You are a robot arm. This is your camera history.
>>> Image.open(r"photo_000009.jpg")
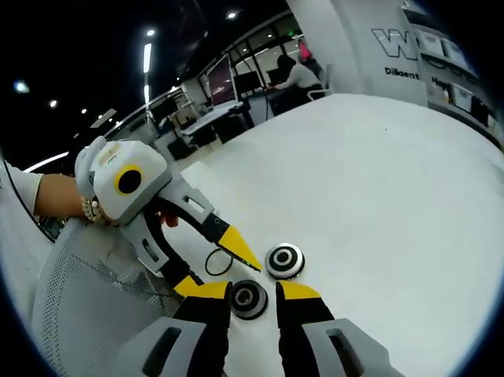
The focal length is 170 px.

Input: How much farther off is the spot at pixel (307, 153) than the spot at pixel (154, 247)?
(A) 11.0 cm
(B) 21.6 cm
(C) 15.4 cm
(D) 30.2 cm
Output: B
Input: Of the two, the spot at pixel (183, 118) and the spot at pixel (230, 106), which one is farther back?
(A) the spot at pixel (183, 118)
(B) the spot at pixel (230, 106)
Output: A
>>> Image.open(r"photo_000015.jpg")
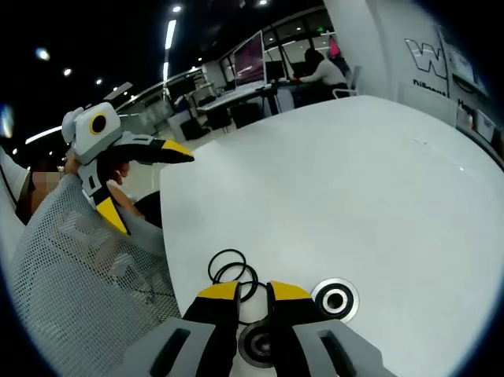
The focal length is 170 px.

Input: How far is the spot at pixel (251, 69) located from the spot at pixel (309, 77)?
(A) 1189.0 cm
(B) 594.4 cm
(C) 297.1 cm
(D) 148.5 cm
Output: D
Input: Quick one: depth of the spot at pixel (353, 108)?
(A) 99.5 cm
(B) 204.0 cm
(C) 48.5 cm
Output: C
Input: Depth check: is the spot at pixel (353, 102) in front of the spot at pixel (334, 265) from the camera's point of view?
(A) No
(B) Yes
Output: A
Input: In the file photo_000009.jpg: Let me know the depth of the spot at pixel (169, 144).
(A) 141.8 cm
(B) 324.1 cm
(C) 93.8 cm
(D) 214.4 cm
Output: B
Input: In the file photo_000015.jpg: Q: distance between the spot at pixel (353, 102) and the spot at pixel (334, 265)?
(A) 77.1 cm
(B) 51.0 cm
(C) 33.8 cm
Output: A
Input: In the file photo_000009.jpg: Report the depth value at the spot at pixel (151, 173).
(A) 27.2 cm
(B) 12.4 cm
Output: B
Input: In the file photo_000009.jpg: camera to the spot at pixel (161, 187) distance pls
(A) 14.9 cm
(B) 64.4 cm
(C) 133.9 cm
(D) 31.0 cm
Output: A
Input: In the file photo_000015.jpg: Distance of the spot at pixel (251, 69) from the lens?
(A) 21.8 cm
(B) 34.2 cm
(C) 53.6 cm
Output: C
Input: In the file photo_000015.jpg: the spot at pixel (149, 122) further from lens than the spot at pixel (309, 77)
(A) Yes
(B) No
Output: A
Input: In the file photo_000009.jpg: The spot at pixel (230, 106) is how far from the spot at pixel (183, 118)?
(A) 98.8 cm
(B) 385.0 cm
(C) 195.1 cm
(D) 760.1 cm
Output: B
